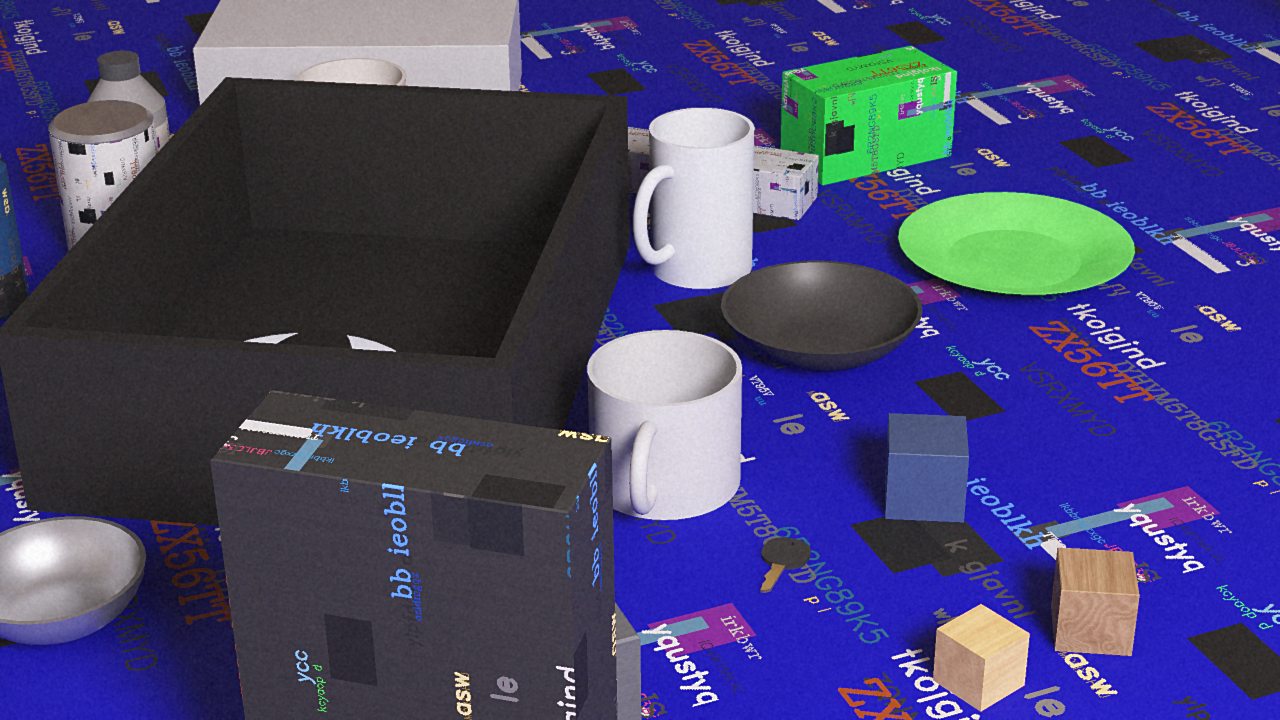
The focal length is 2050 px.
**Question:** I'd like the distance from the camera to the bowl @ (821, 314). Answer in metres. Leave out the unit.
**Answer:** 1.42

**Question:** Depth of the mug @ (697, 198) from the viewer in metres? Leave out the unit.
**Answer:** 1.43

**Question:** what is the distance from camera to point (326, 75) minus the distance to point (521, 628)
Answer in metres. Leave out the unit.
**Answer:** 0.78

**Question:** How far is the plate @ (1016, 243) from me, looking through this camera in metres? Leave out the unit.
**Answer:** 1.51

